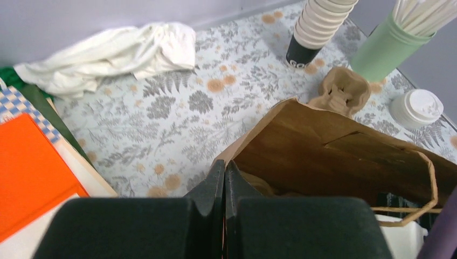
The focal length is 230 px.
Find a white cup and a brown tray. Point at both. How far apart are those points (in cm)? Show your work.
White cup: pixel (416, 108), depth: about 53.9 cm
Brown tray: pixel (342, 91), depth: about 57.0 cm
Gap in the image plane: about 16.6 cm
Depth gap = 57.0 - 53.9 = 3.1 cm
Total distance = sqrt(gap in the image plane^2 + depth gap^2) = sqrt(16.6^2 + 3.1^2) = 16.9 cm
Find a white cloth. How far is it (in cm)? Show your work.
Position in the image: (118, 51)
Edge pixels: (24, 81), (196, 37)
Size in the image = sqrt((196 - 24)^2 + (81 - 37)^2) = 178 px
True size: about 38.9 cm
Distance = focal length * true size / size in the image = 230 * 38.9 / 178 = 50.3 cm
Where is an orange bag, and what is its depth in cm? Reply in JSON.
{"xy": [33, 168], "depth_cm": 39.5}
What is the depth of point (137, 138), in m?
0.494
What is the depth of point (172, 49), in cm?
54.5
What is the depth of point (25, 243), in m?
0.375
